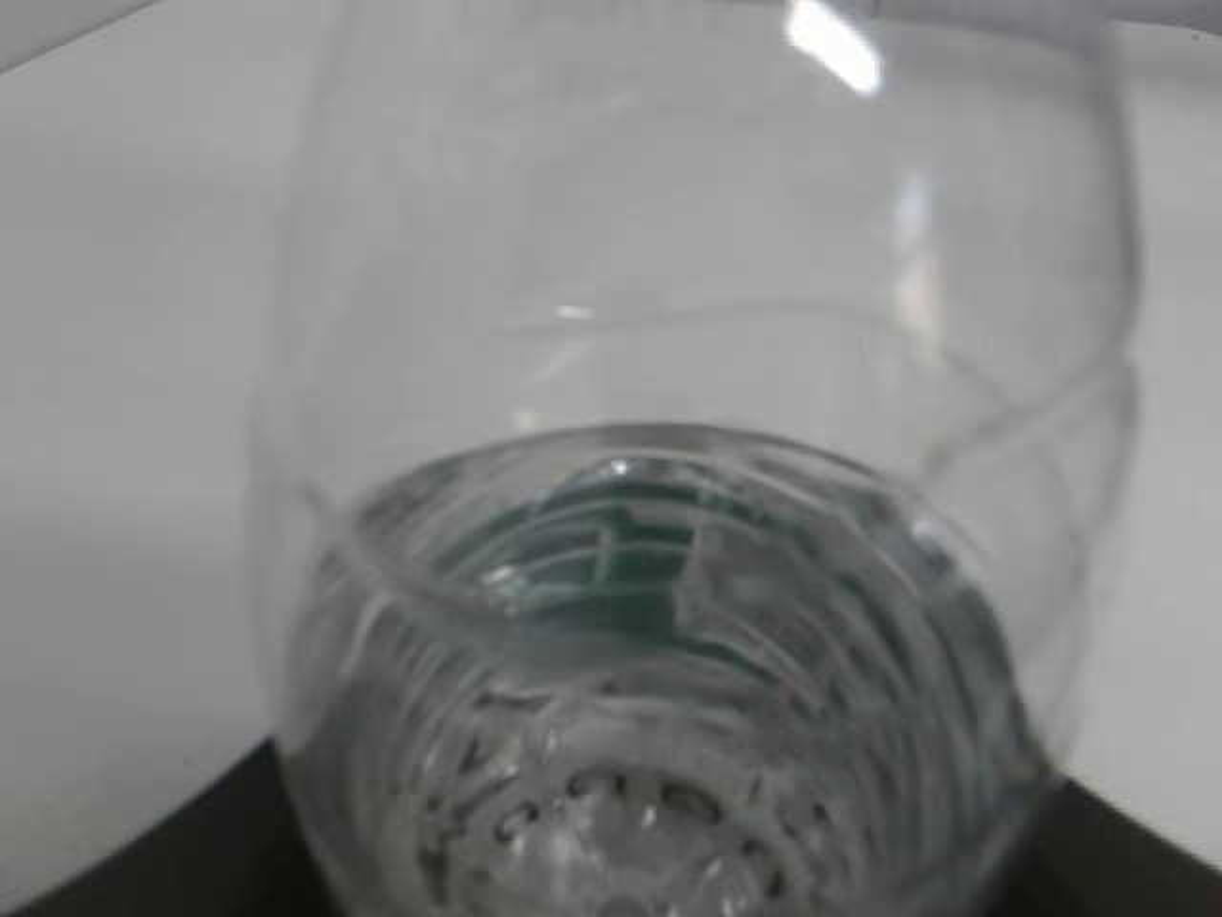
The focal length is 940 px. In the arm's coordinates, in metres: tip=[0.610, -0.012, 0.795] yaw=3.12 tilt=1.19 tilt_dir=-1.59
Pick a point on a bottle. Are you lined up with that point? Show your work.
Bottle: at (688, 574)
Spot straight below the gripper: (621, 868)
Error right in the picture ≈ 0.012 m
Error up in the picture ≈ 0.049 m
Picture right, in the arm's axes = (cos(yaw), sin(yaw)) = (cos(3.12), sin(3.12)) = (-1.000, 0.022)
Picture up, in the arm's axes = (-sin(yaw), cos(yaw)) = (-0.022, -1.000)
Move = error right · picture right + error up · picture up = 0.012 · (-1.000, 0.022) + 0.049 · (-0.022, -1.000) = (-0.013, -0.049) m
New position = tip + move = (0.610, -0.012) + (-0.013, -0.049) = (0.597, -0.061) m
Length of the move = √((-0.013)² + (-0.049)²) = 0.051 m
Lined up (within 0.02 m)? 0.051 ≥ 0.02, so no
